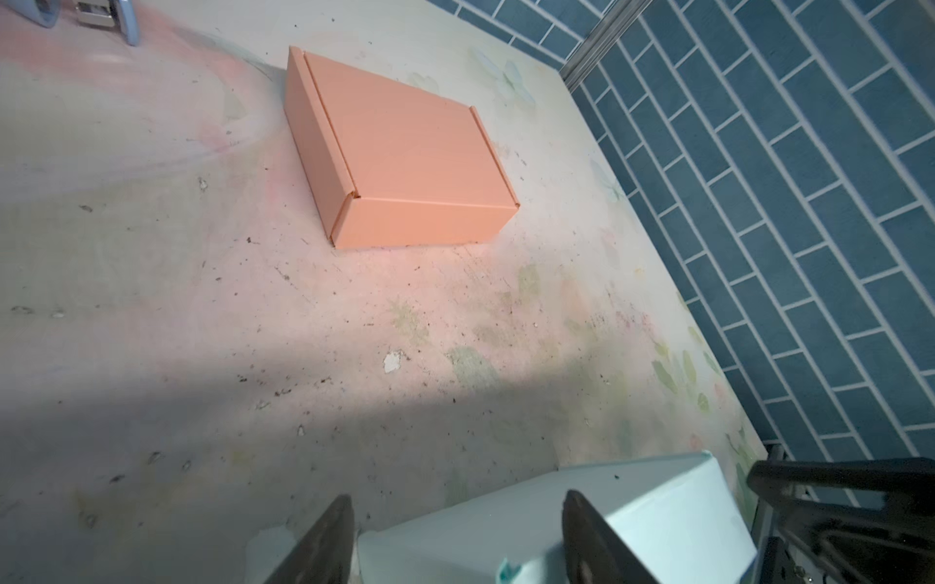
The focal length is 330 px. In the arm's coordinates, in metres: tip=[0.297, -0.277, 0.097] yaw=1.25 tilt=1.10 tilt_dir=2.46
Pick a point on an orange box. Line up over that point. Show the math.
Orange box: pixel (404, 171)
Spot straight below the gripper: (344, 514)
Error right in the image ≈ -0.006 m (measured parallel to the ground, though from here the point appears right of the landing spot)
Error up in the image ≈ 0.177 m
Image right, in the arm's axes = (cos(yaw), sin(yaw)) = (cos(1.25), sin(1.25)) = (0.315, 0.949)
Image up, in the arm's axes = (-sin(yaw), cos(yaw)) = (-0.949, 0.315)
Move = error right × image right + error up × image up = -0.006 × (0.315, 0.949) + 0.177 × (-0.949, 0.315) = (-0.170, 0.050) m
Goal = tip + move = (0.297, -0.277) + (-0.170, 0.050) = (0.127, -0.227) m
Distance to move = √((-0.170)² + 0.050²) = 0.177 m
Lined up already (within 0.02 m)? 0.177 ≥ 0.02, so no
